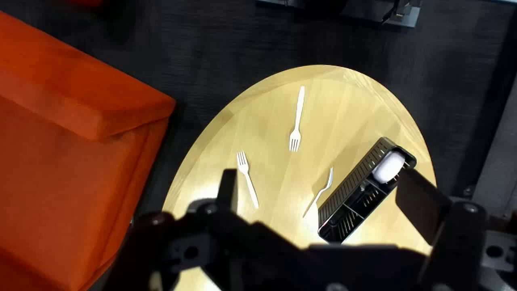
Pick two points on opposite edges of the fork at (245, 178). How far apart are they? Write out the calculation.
Physical span ≈ 15.4 cm
Opposite edges: (238, 151), (253, 206)
Span in pixels = √((253 - 238)² + (206 - 151)²) = 57 px
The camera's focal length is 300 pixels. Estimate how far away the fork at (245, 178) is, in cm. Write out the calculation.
Distance = focal length × physical span / span in pixels = 300 × 15.4 / 57 = 81.1 cm
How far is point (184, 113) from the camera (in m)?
1.28
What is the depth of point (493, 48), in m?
1.11
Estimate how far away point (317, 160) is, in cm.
73.7
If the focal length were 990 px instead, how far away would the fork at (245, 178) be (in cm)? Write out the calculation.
Distance = focal length × physical span / span in pixels = 990 × 15.4 / 57 = 267.5 cm
